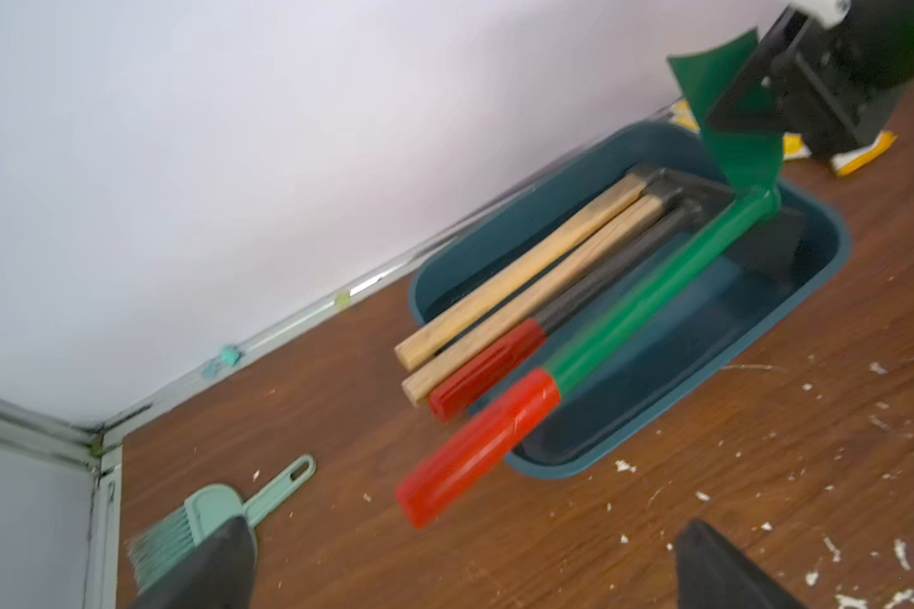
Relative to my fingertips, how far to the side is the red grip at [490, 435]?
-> 1.7 centimetres to the right
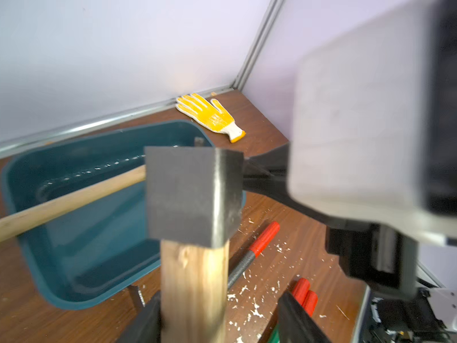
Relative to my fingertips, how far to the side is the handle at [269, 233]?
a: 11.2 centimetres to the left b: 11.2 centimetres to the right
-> b
